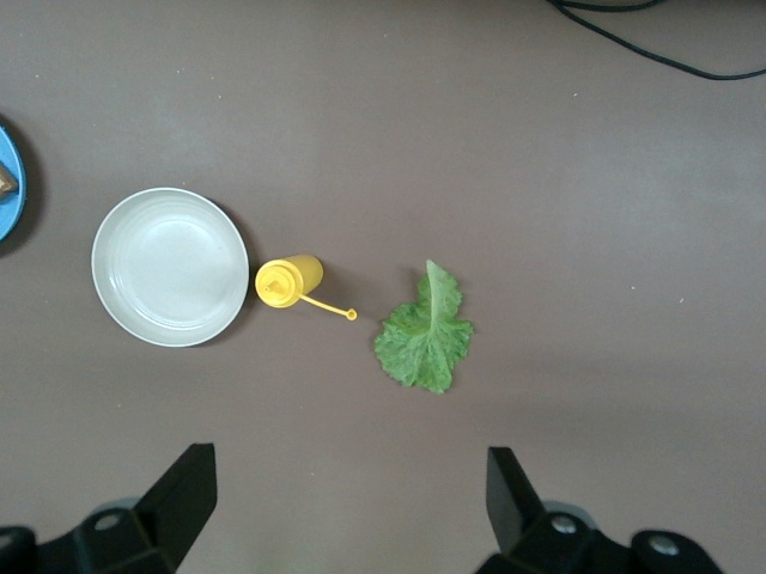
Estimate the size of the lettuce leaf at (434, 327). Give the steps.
Real size ≈ 14.2 cm
Edges: (399, 381), (460, 289)
Size in the image = √((460 − 399)² + (381 − 289)²) = 110 px
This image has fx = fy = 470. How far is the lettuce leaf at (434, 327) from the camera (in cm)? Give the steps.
Depth = focal length × real size ÷ size in the image = 470 × 14.2 ÷ 110 = 60.7 cm
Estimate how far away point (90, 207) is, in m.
0.587
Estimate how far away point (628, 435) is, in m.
0.610
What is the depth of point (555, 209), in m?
0.574
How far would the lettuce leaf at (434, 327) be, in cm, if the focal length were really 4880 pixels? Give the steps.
Depth = focal length × real size ÷ size in the image = 4880 × 14.2 ÷ 110 = 630.0 cm
